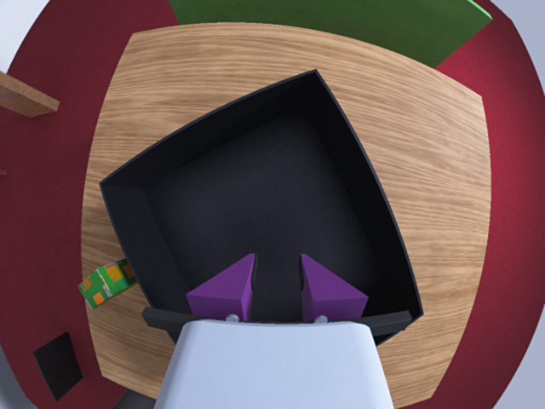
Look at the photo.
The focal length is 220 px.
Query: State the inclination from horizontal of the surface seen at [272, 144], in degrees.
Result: 0
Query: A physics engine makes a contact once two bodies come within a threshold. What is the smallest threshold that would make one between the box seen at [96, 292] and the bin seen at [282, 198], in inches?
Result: 0.9
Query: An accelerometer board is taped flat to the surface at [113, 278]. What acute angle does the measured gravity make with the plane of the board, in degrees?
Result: 0
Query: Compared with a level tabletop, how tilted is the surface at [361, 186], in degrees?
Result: 90
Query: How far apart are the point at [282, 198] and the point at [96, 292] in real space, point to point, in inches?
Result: 9.1
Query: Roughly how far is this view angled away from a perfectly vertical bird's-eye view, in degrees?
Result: 1
